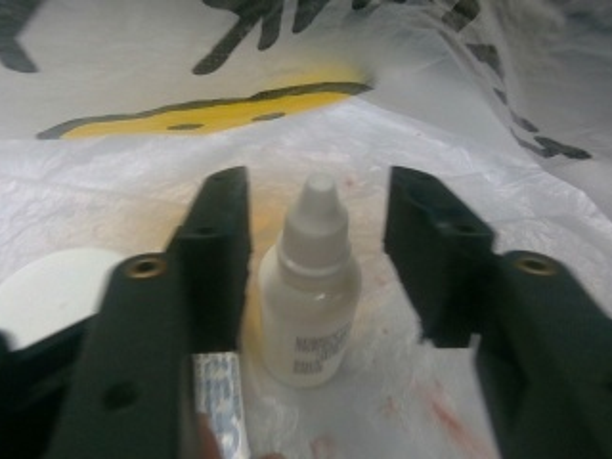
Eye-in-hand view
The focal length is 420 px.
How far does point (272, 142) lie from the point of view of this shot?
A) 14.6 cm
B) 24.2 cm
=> B
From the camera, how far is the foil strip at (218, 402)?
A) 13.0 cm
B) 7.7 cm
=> A
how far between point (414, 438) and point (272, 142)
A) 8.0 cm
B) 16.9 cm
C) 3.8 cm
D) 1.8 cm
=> B
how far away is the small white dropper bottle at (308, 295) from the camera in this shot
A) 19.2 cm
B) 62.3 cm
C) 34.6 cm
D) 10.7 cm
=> D
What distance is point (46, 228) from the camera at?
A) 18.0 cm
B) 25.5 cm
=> A
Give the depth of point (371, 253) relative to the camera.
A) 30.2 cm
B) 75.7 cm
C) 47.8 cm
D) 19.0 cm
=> D
